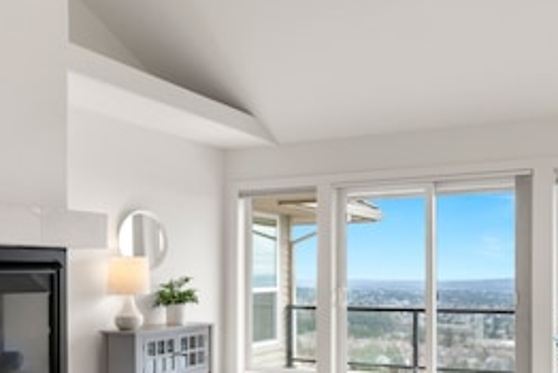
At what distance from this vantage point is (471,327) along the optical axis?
504 cm

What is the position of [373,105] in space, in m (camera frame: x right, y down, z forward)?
(0.75, -0.61, 5.05)

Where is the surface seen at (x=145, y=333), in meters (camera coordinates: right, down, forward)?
(-0.88, 1.03, 4.63)

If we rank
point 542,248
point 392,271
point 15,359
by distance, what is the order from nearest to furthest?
point 15,359, point 542,248, point 392,271

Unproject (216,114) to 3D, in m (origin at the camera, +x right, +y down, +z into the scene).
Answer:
(-0.43, -0.52, 5.27)

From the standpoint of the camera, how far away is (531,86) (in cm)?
434

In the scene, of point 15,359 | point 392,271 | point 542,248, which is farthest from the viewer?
point 392,271

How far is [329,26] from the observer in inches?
178

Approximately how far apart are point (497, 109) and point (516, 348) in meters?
1.78

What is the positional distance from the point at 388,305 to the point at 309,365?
104 cm

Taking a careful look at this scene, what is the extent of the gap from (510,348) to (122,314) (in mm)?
2959

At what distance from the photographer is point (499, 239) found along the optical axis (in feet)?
15.9

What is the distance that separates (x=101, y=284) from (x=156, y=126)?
130 centimetres

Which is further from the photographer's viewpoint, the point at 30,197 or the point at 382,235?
the point at 382,235

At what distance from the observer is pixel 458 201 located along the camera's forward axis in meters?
5.09

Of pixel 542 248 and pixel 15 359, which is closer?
pixel 15 359

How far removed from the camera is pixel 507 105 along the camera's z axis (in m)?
4.58

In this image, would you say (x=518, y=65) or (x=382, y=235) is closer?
(x=518, y=65)

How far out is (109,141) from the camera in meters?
5.14

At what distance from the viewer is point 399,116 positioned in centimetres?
506

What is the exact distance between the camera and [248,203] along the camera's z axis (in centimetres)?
614

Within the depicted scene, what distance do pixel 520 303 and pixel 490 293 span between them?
38cm

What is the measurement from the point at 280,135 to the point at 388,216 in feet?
3.80
